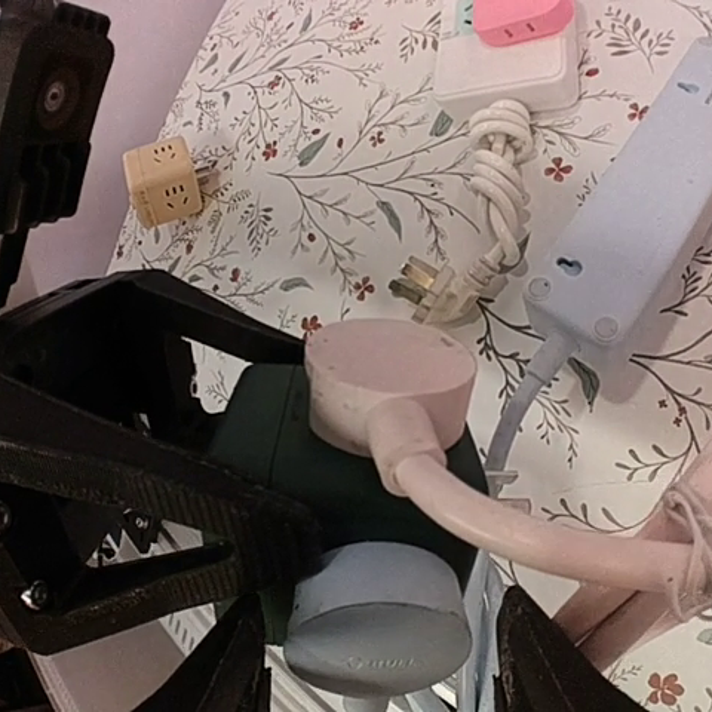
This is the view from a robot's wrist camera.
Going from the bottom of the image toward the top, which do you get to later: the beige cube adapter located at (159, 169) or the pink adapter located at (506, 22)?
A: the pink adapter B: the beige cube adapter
A
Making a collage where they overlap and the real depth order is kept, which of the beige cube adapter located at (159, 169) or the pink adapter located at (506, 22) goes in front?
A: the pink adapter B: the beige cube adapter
A
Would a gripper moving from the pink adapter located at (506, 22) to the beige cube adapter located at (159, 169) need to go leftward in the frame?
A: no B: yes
B
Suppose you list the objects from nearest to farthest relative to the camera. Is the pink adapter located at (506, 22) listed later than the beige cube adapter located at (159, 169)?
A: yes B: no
B
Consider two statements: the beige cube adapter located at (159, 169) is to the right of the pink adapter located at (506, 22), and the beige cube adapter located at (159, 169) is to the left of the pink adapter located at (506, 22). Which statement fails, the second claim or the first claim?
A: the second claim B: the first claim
B
